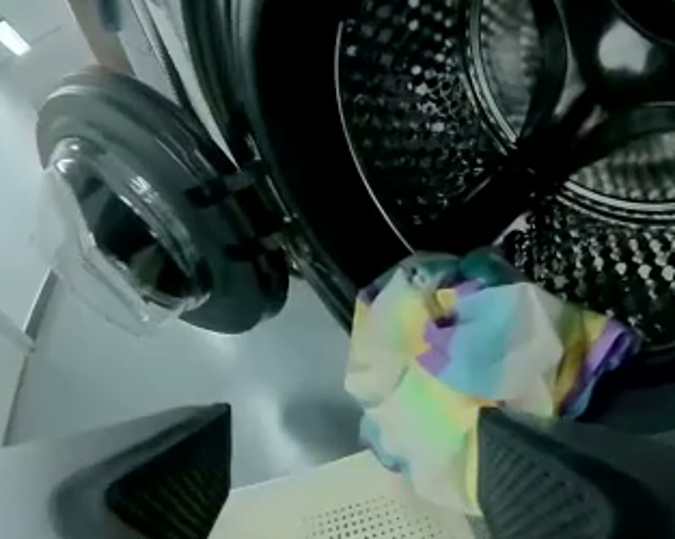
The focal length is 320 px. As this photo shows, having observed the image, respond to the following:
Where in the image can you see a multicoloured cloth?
(466,358)

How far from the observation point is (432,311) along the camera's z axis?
241mm

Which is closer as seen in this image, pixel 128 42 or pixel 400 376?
pixel 400 376

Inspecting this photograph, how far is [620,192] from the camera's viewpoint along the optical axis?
0.40 m

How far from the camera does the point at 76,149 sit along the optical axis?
0.32m

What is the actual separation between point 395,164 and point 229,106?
21.2cm

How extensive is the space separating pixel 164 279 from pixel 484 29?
0.58 metres

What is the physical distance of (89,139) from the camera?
312 millimetres

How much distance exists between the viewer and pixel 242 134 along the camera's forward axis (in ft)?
0.96

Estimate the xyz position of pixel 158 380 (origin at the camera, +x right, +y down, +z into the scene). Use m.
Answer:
(-0.551, 0.346, 0.906)

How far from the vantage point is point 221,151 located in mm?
318

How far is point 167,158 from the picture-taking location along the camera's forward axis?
0.30m

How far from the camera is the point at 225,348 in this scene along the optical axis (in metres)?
0.92

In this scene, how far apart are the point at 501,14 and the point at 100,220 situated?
608mm

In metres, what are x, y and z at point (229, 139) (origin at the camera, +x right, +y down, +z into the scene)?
(-0.111, -0.133, 0.307)

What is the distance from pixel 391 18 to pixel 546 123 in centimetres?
31.9

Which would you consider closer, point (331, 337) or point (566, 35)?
point (566, 35)

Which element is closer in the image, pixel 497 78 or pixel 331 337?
pixel 497 78
